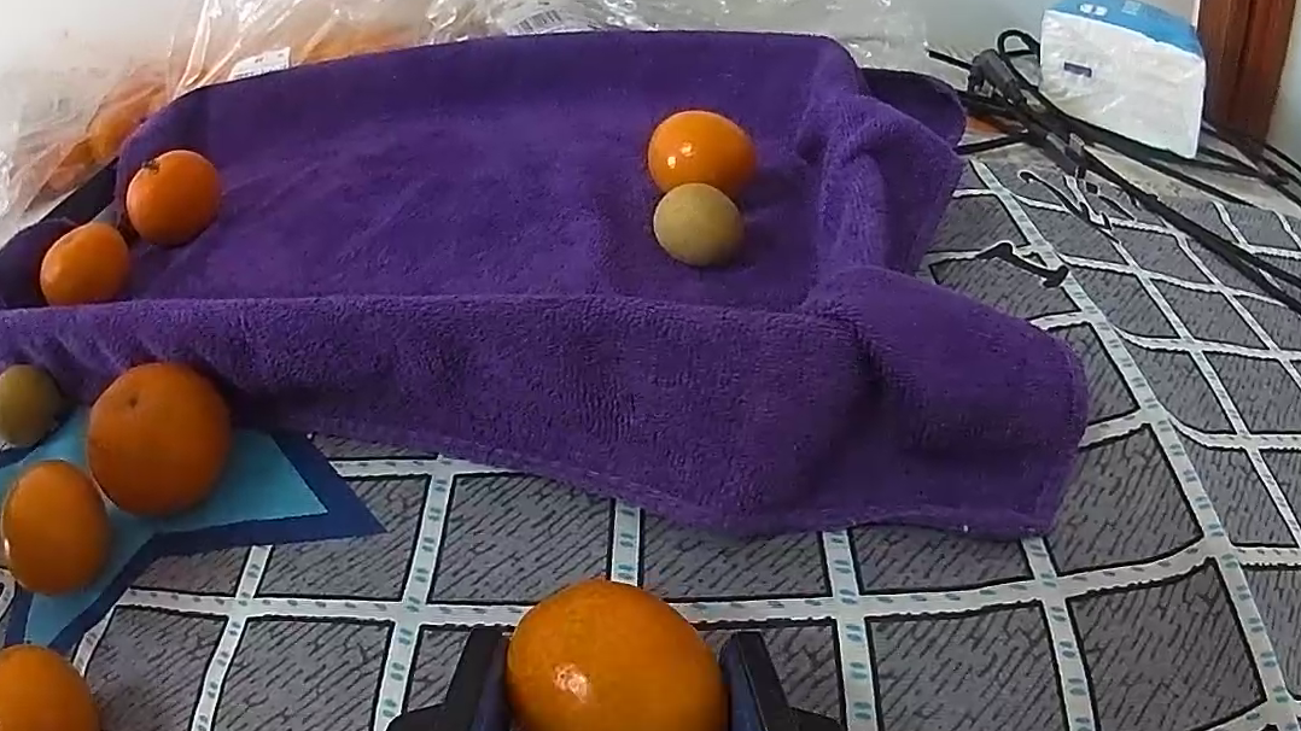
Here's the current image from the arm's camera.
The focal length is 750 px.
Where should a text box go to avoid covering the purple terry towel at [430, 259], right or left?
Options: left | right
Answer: right
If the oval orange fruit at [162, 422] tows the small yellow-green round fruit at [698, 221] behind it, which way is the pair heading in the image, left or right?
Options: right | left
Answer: left
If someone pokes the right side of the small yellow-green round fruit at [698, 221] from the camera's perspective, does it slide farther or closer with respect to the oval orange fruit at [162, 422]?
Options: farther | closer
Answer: closer
